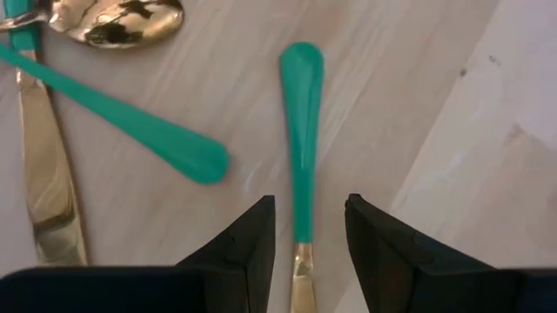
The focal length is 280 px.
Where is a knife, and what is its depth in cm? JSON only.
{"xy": [53, 209], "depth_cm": 11.8}
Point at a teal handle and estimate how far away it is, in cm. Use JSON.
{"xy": [23, 37], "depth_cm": 11.3}
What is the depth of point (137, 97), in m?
0.125
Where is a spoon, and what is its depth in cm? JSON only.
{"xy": [110, 24], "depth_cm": 11.8}
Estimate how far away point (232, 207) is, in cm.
13.5
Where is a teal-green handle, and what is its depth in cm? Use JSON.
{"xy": [302, 66], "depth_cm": 13.6}
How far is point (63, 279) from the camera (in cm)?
3.4
